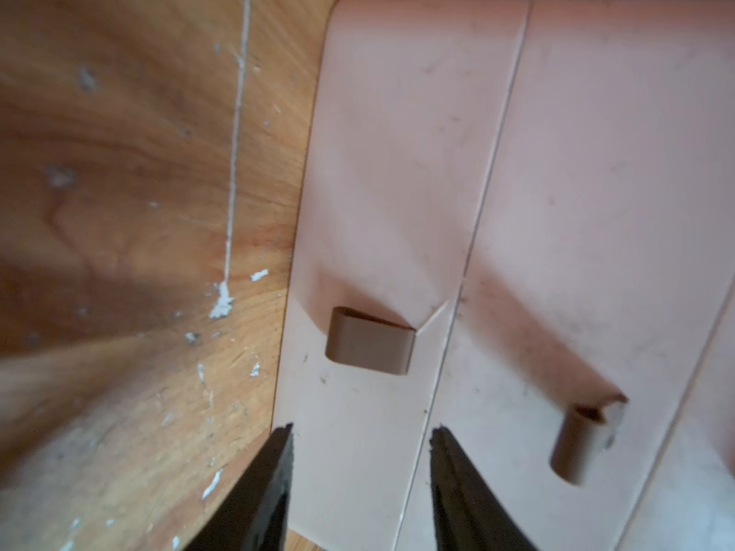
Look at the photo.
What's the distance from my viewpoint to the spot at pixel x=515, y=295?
116 millimeters
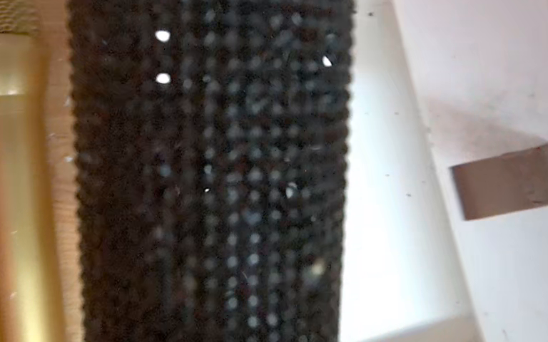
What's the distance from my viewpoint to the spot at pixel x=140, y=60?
53 millimeters
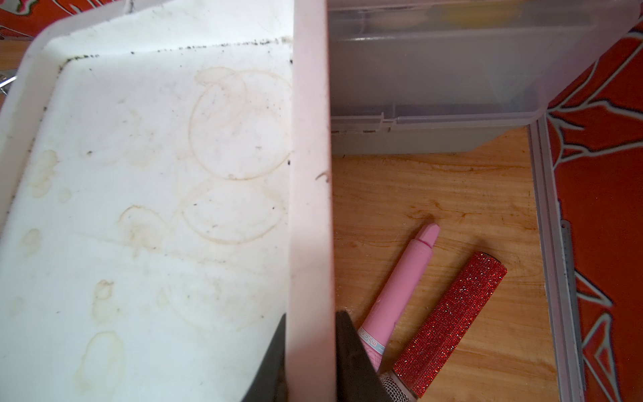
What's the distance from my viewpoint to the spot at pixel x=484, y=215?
336 millimeters
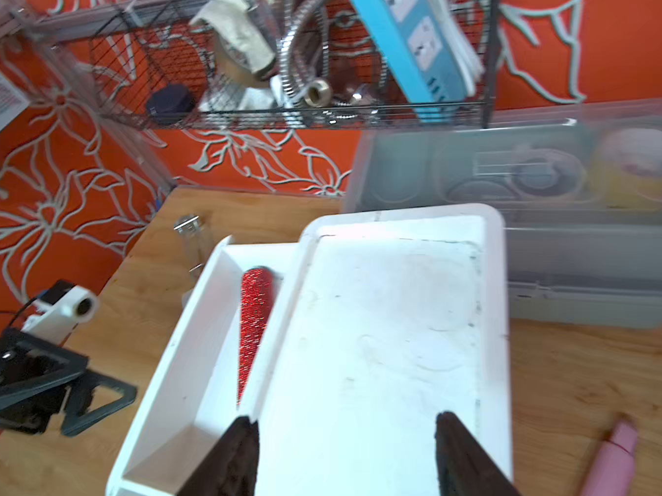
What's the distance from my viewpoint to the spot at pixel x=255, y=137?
688 millimeters
